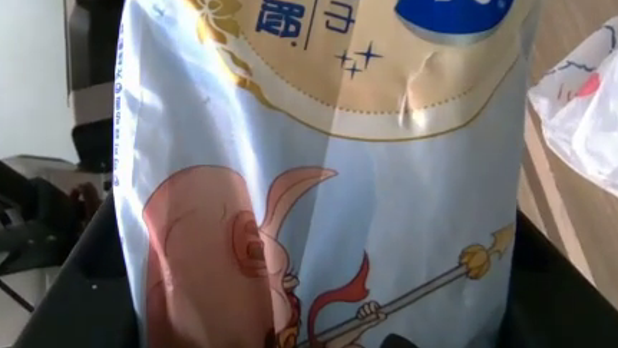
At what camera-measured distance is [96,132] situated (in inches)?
20.38

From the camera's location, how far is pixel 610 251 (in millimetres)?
444

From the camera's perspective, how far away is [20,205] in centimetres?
36.8

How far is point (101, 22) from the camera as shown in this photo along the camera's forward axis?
0.55m

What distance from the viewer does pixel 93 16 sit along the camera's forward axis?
0.55 meters

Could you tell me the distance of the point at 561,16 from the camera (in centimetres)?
51.8

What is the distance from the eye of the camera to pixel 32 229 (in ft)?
1.28

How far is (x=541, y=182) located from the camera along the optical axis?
1.549 ft

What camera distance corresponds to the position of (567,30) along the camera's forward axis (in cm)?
51.2
